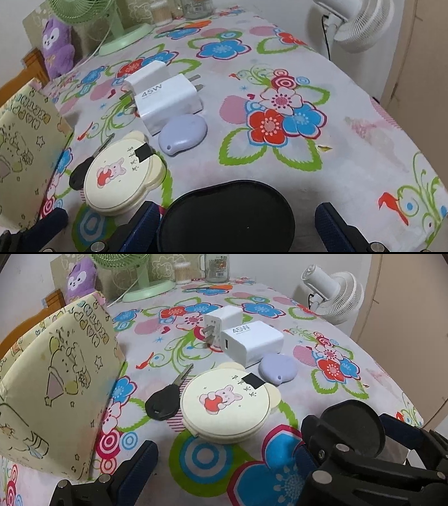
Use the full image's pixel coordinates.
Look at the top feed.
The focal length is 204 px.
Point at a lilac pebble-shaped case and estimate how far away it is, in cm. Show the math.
Position in the image: (182, 130)
Opposite edges: (158, 143), (205, 122)
Size in the image = sqrt((205 - 158)^2 + (143 - 122)^2) = 51 px
Real size ≈ 4.3 cm
Distance from the camera = focal length * real size / size in the image = 204 * 4.3 / 51 = 17.2 cm
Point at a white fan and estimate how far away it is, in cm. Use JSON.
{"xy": [357, 14], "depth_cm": 45.0}
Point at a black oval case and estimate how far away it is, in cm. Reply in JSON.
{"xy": [226, 227], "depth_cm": 9.7}
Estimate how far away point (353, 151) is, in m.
0.140
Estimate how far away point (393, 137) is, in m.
0.141
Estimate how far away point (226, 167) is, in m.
0.146
